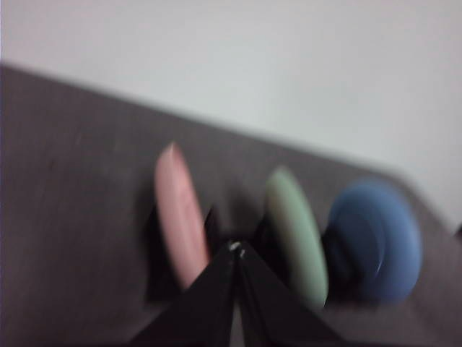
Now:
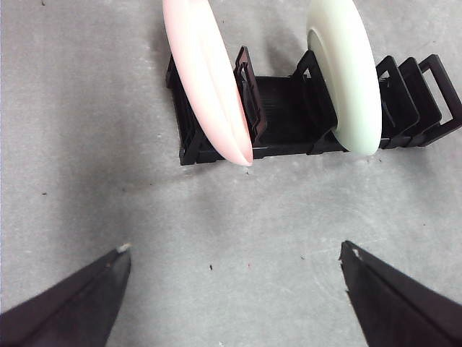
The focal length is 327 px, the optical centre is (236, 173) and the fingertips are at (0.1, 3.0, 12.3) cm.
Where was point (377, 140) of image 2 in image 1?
[324, 289]
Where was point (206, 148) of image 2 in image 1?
[171, 288]
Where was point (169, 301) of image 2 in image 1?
out of view
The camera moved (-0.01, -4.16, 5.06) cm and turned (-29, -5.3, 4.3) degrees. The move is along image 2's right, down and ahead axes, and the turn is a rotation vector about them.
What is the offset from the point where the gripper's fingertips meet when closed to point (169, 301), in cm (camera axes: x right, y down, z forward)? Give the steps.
Same point in image 1: out of view, so can't triangulate
Estimated depth ≈ 32.0 cm
Right of the camera = (x - centre x) * depth / focal length = (169 - 236) * 32.0 / 327 = -6.6 cm
Down from the camera = (y - centre y) * depth / focal length = (301 - 173) * 32.0 / 327 = 12.5 cm
From the fingertips = (right, down, depth) - fingertips = (-6.6, 12.5, 32.0) - (0.1, 3.0, 12.3) = (-6.7, 9.5, 19.7) cm
Between the fingers? no
